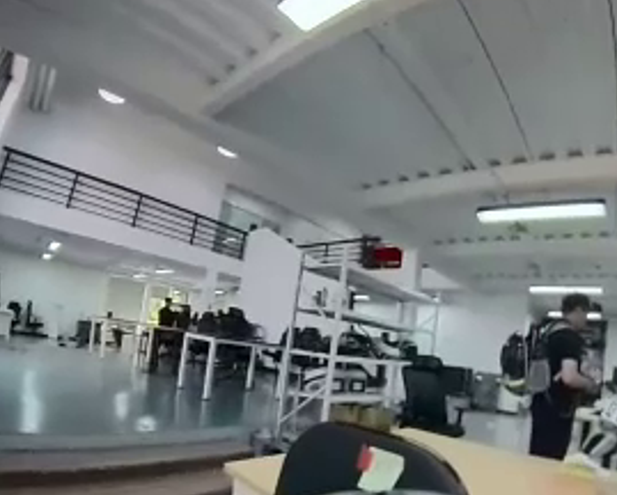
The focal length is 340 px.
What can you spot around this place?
There are desks, office chairs, a shelving rack, ceiling lights, a railed upper level and a person wearing a backpack.

Depth comparison between the point at (519,186) and the point at (79,145): which is farther? Answer in a sentence.
The more distant is the point at (79,145).

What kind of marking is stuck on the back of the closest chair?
A pale and red label

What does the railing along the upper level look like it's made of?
It looks like it's made of dark painted metal.

what is distance of the chair at pixel (363,464) to the camera
Tell me briefly.
Somewhere near 0.54 m.

depth from camera for the point at (168,95)
Tell me briefly.
Around 2.53 m.

Depth comparison between the point at (524,83) and the point at (356,399): which is farther? Tell me briefly.
The point at (356,399).

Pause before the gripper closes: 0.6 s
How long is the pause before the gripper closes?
0.6 s

